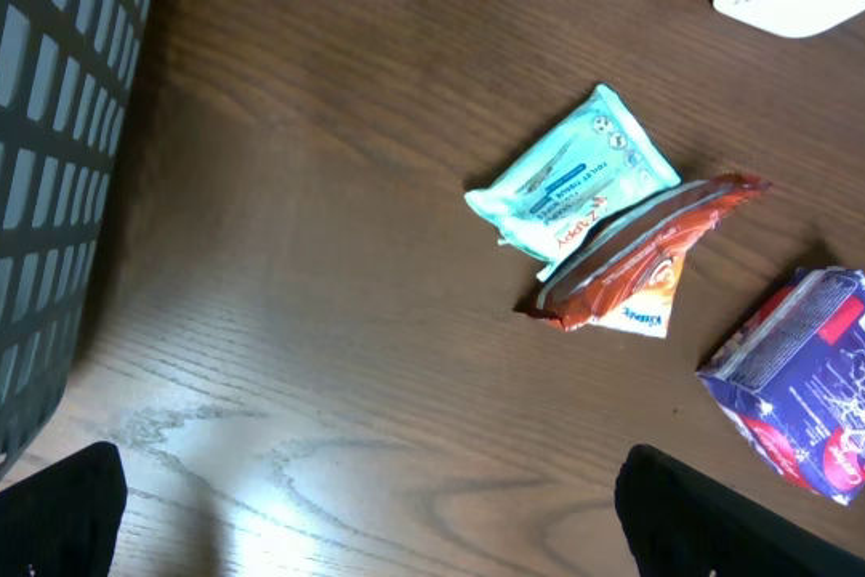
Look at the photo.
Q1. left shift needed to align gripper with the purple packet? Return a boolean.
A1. False

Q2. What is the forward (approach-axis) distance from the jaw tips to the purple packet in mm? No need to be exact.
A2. 216 millimeters ahead.

